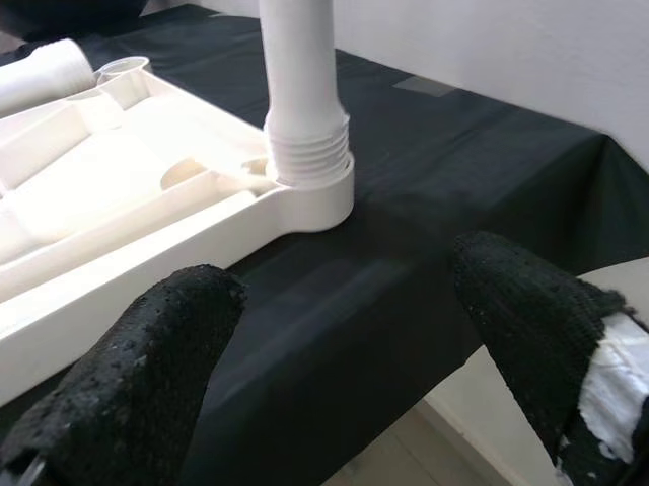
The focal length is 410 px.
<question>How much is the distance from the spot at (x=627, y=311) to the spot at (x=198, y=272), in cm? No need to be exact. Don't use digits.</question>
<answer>eight centimetres</answer>
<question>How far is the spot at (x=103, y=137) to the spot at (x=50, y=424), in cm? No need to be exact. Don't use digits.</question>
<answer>thirty-nine centimetres</answer>
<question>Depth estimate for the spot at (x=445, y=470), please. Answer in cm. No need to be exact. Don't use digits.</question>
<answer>eighty centimetres</answer>
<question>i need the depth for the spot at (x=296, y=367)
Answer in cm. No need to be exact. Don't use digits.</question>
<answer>twenty centimetres</answer>
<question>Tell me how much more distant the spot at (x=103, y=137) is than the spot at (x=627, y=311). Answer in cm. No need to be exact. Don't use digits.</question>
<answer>thirty-two centimetres</answer>
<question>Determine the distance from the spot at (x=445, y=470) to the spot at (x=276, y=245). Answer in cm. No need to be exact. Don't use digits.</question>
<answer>seventy-five centimetres</answer>
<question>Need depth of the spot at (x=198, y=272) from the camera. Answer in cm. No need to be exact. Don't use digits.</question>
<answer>nine centimetres</answer>
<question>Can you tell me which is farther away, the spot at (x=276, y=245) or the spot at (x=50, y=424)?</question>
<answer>the spot at (x=276, y=245)</answer>
